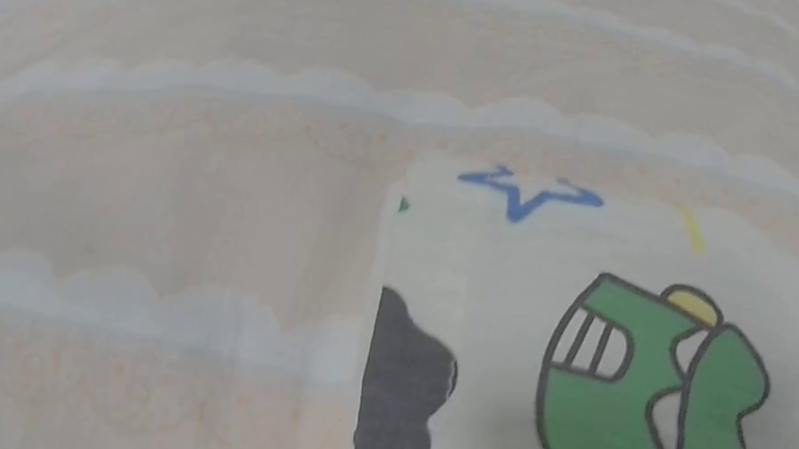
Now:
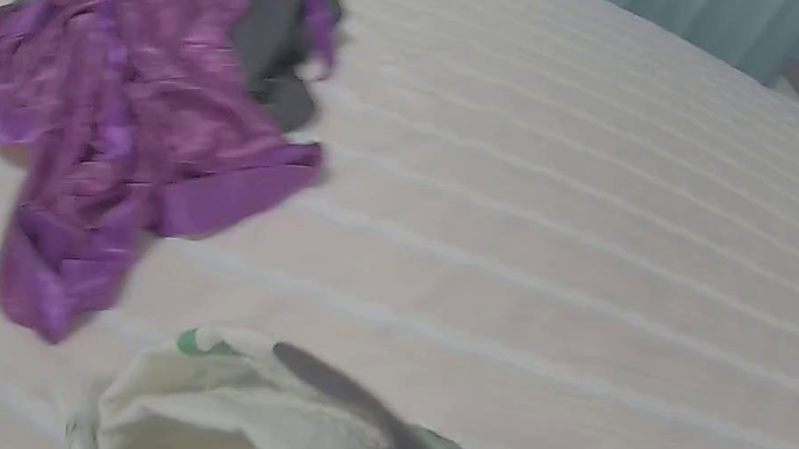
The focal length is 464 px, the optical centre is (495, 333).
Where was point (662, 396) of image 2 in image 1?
[666, 26]
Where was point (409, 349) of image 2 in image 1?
out of view
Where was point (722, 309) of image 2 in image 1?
out of view
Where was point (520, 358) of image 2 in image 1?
out of view
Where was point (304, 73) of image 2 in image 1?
out of view
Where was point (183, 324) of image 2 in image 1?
out of view
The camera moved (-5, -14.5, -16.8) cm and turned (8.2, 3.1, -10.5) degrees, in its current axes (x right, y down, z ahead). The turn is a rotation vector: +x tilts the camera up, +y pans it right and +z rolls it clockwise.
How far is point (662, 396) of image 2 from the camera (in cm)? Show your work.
In image 1: (666, 26)
Lens distortion: too large to triangulate
Depth ≈ 36.3 cm
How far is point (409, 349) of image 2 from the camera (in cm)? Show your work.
In image 1: out of view, so can't triangulate
Depth ≈ 31.7 cm
